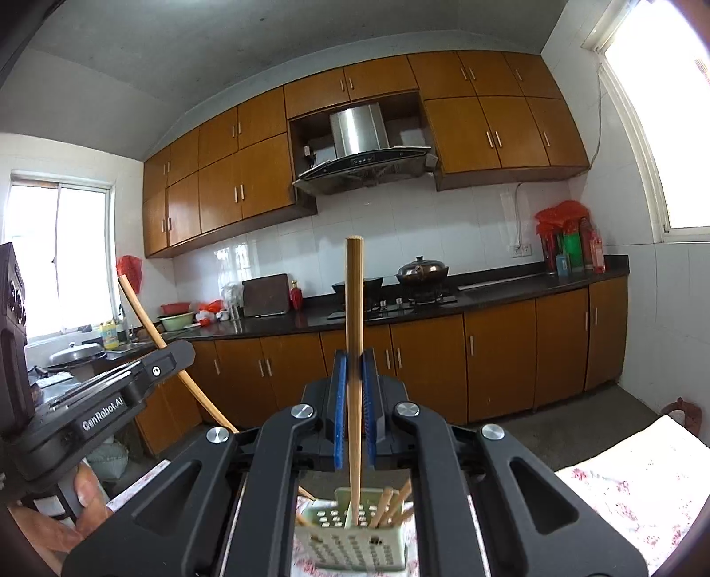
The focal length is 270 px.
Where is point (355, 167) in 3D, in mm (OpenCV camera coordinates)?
(6, -688, 1459)

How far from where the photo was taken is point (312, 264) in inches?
79.40

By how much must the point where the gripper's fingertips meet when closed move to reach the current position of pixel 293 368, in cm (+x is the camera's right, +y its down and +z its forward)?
(-34.5, 41.7, 135.8)

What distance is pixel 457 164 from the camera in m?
1.402

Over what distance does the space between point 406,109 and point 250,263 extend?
1.705m

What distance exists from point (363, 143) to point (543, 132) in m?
1.210

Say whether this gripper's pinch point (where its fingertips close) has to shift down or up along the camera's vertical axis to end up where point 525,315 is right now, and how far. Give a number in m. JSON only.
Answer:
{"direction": "down", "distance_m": 0.105}

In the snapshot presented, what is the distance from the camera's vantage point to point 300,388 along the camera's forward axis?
149.3 cm

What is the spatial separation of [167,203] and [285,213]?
114.0cm

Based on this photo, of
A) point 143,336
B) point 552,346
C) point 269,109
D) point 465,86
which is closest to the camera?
point 552,346

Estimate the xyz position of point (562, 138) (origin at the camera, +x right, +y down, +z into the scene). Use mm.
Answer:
(1384, -996, 1213)

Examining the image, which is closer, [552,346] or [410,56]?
[552,346]

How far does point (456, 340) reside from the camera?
130.0 centimetres

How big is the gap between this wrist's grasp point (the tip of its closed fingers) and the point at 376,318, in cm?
125.8

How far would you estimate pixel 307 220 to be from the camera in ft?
6.571

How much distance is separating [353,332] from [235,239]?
233.0cm

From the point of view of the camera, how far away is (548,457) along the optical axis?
34.37 inches

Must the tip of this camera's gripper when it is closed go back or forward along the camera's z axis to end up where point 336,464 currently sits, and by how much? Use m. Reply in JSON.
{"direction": "back", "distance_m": 0.065}

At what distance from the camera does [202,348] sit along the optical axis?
163.0cm

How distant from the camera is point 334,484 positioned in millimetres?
1110

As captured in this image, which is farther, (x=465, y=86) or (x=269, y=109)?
(x=269, y=109)

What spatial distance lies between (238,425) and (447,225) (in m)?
2.043

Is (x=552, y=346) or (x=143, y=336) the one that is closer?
(x=552, y=346)

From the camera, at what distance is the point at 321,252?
1.995m

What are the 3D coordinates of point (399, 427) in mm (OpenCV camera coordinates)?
(13, 42, 75)

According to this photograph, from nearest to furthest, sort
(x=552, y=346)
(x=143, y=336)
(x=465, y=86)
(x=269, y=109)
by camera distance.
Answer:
(x=552, y=346)
(x=465, y=86)
(x=269, y=109)
(x=143, y=336)

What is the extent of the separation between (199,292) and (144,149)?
1.615 m
